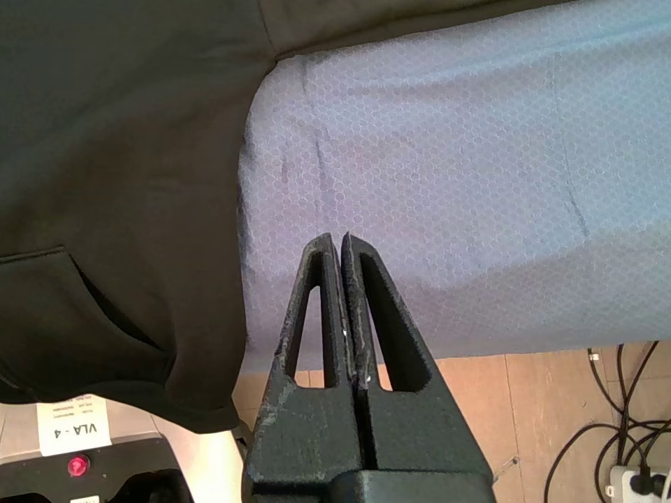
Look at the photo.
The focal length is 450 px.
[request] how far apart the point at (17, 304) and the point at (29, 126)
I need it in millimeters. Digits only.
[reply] 133
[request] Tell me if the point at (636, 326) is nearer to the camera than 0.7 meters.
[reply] yes
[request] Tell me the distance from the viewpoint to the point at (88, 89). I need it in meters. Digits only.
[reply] 0.31
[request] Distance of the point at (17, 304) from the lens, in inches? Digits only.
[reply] 12
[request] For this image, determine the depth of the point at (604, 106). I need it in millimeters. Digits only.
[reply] 331
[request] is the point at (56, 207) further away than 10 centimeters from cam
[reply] yes
